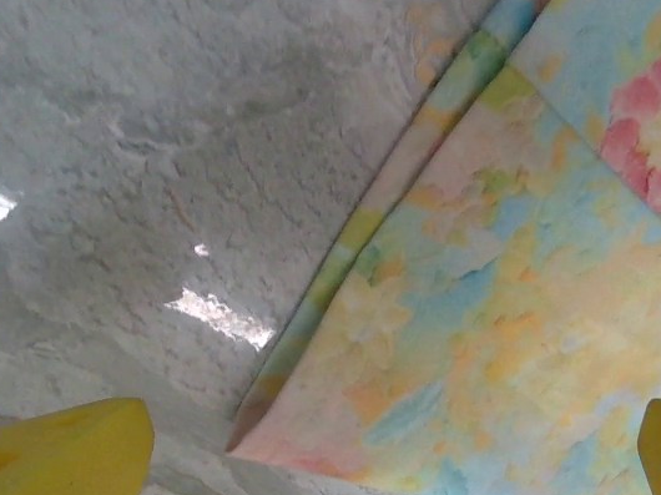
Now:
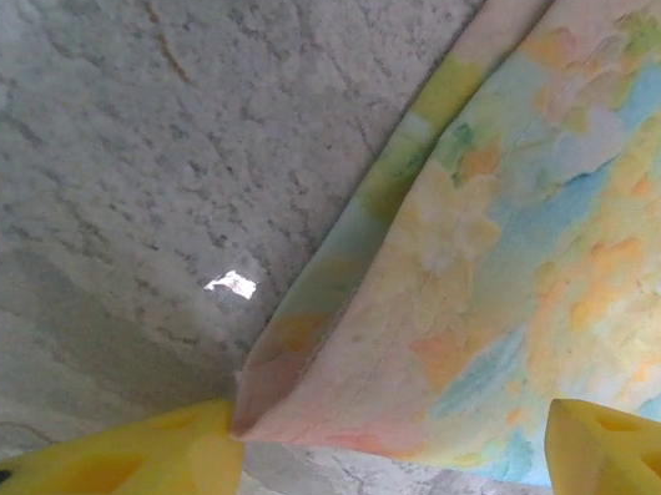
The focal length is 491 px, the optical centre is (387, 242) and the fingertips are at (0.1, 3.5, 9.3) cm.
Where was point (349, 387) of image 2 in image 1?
[299, 419]
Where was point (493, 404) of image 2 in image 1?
[419, 437]
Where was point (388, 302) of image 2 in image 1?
[324, 362]
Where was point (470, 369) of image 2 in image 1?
[395, 410]
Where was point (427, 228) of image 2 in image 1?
[352, 314]
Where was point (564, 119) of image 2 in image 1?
[447, 237]
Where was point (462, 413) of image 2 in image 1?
[392, 442]
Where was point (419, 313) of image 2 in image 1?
[349, 370]
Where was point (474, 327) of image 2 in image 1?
[396, 379]
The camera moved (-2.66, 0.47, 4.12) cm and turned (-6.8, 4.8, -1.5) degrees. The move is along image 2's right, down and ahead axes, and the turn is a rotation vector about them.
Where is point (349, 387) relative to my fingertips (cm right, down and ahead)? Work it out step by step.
Same point in image 1: (299, 419)
Lens distortion: small
With the camera's turn undone = (299, 419) rotated by (6.8, -4.8, 1.5) degrees = (256, 355)
Parallax in x = 256 - 349 = -93 px
Pixels from centre = 256 - 387 = -131 px
Depth = (focal length * move right - pixels from centre * move ahead) / parallax = (491 * (-2.66) - (-131) * 4.12) / (-93) = (-1306.06 - (-539.72)) / (-93) = -766.34 / (-93) = 8.2 cm
Right of the camera = (x - centre x) * depth / focal length = (349 - 387) * 8.2 / 491 = -0.6 cm
Down from the camera = (y - centre y) * depth / focal length = (387 - 242) * 8.2 / 491 = 2.4 cm
Offset = (right, down, depth) - fingertips = (-0.6, 2.4, 8.2) - (0.1, 3.5, 9.3) = (-0.7, -1.1, -1.1) cm
If I closed now, would that point be between the fingertips? maybe
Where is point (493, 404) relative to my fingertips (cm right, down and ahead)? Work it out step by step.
Same point in image 1: (419, 437)
Lens distortion: small
With the camera's turn undone = (419, 437) rotated by (6.8, -4.8, 1.5) degrees = (373, 372)
Parallax in x = 373 - 493 = -120 px
Pixels from centre = 373 - 387 = -14 px
Depth = (focal length * move right - pixels from centre * move ahead) / parallax = (491 * (-2.66) - (-14) * 4.12) / (-120) = (-1306.06 - (-57.68)) / (-120) = -1248.38 / (-120) = 10.4 cm
Right of the camera = (x - centre x) * depth / focal length = (493 - 387) * 10.4 / 491 = 2.2 cm
Down from the camera = (y - centre y) * depth / focal length = (404 - 242) * 10.4 / 491 = 3.4 cm
Offset = (right, down, depth) - fingertips = (2.2, 3.4, 10.4) - (0.1, 3.5, 9.3) = (2.1, -0.1, 1.1) cm
If I closed now, would that point be between the fingertips? maybe
